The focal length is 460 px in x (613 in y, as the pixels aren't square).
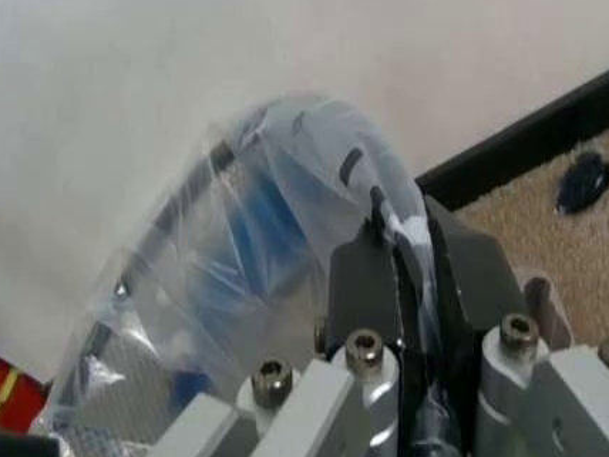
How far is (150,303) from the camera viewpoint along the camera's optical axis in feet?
0.784

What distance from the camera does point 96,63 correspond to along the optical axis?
0.482 meters

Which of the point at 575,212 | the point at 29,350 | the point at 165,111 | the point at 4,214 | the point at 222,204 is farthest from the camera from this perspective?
the point at 29,350

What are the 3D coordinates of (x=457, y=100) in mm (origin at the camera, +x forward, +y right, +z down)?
(446, 153, -95)

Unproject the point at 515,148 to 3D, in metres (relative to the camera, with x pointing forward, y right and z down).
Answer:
(0.454, 0.218, -0.061)

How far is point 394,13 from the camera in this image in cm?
40.6

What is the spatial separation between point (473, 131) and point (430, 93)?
5.8 centimetres

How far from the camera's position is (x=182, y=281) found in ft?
0.771

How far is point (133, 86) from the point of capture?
0.492m

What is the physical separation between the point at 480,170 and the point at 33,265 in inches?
24.23

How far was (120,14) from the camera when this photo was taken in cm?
44.8

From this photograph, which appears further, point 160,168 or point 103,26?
point 160,168

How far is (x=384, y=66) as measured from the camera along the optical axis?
437 mm

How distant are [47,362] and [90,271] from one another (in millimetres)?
265

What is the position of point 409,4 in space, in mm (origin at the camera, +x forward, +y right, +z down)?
(401, 93, -148)

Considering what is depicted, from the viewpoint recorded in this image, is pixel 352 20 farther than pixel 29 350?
No

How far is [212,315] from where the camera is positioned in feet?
0.760

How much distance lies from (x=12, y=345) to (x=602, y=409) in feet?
3.119

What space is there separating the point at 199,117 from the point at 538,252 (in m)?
0.358

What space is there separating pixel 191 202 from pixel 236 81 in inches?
10.39

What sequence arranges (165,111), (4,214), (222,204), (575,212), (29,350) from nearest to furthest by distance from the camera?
1. (222,204)
2. (575,212)
3. (165,111)
4. (4,214)
5. (29,350)

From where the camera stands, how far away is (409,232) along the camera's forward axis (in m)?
0.112

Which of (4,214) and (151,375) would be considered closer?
(151,375)
